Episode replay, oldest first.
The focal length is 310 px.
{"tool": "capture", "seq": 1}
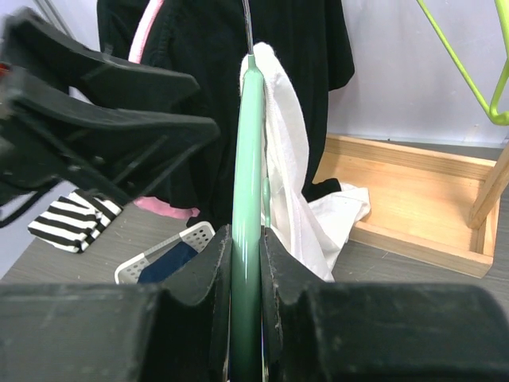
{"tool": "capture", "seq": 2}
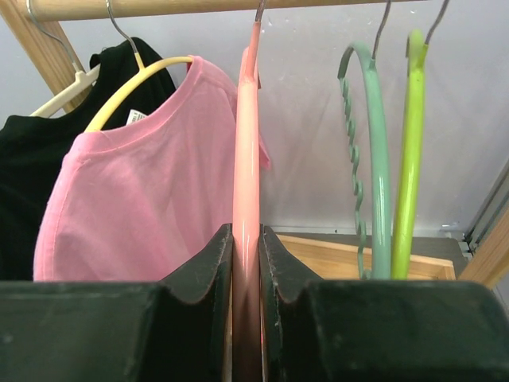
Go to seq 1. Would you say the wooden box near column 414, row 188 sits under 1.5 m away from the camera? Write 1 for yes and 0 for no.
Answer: 1
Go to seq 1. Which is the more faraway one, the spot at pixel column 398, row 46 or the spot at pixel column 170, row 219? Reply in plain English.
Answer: The spot at pixel column 170, row 219 is the more distant one.
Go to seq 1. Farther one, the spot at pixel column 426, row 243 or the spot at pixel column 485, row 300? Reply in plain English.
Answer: The spot at pixel column 426, row 243, I'd say.
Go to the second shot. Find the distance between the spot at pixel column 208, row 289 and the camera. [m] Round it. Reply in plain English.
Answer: That's 0.07 m.
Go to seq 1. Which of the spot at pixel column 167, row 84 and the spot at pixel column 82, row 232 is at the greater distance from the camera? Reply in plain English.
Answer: Probably the spot at pixel column 82, row 232.
